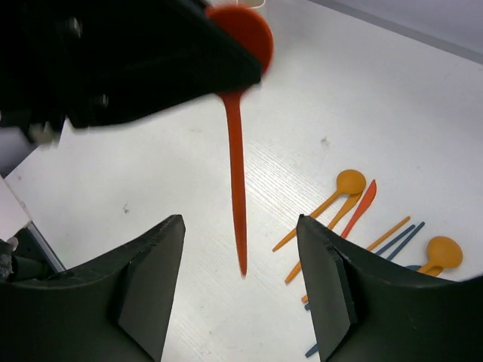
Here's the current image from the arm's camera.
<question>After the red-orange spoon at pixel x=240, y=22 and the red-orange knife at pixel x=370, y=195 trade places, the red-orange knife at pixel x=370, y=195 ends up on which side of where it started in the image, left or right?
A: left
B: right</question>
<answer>A: left</answer>
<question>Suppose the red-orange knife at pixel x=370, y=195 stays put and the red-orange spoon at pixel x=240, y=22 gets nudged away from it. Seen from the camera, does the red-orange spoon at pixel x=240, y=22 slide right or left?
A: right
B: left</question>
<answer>B: left</answer>
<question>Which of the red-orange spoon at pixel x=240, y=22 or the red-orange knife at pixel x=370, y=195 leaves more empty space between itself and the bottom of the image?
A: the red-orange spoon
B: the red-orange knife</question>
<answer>A: the red-orange spoon</answer>
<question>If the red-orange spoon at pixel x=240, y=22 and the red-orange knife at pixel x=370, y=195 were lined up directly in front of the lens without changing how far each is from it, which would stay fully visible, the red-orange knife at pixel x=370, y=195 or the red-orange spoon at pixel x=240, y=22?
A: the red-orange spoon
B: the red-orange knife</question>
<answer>A: the red-orange spoon</answer>
